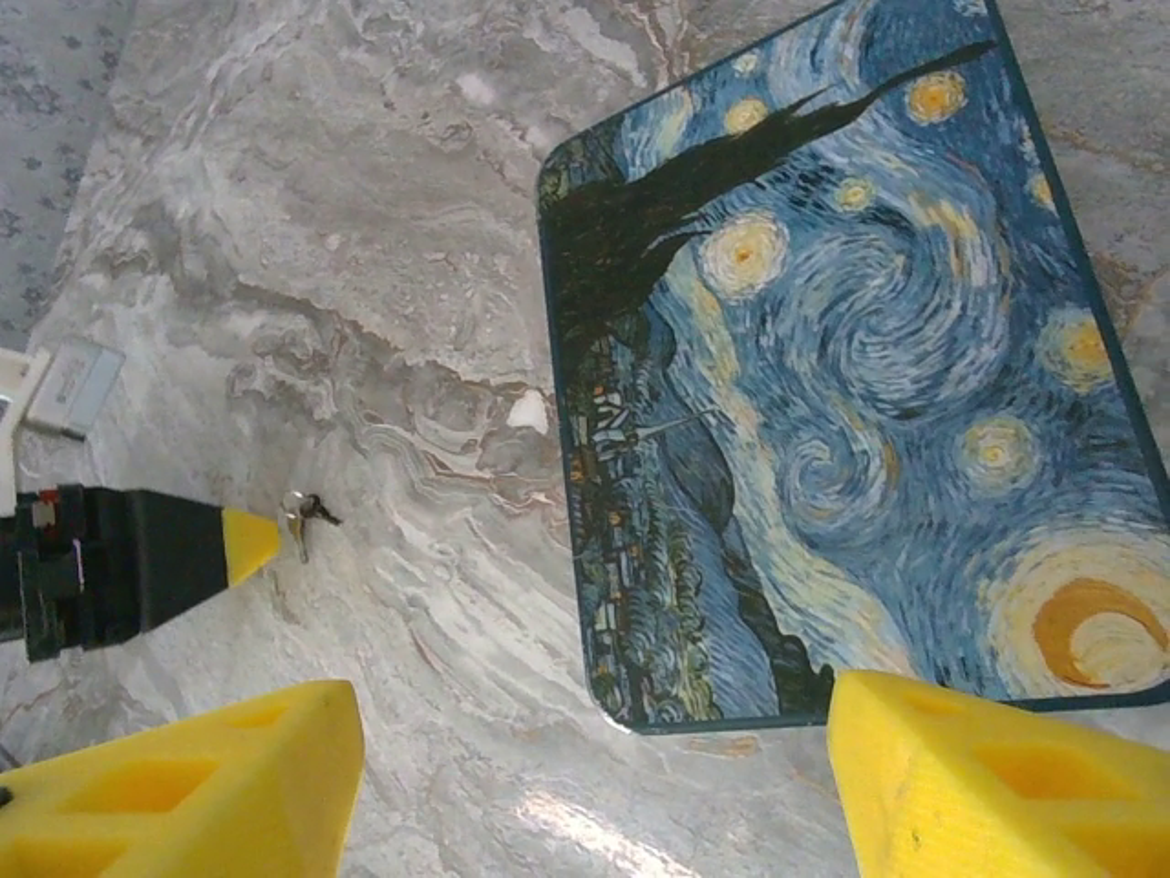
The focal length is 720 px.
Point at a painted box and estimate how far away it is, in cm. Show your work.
Position in the image: (841, 366)
Edge pixels: (555, 397), (1117, 340)
Size in the image = √((1117 - 555)² + (397 - 340)²) = 565 px
Real size ≈ 13.0 cm
Depth = focal length · real size / size in the image = 720 · 13.0 / 565 = 16.6 cm
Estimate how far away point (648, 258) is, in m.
0.197
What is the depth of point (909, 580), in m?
0.148
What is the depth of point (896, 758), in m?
0.075
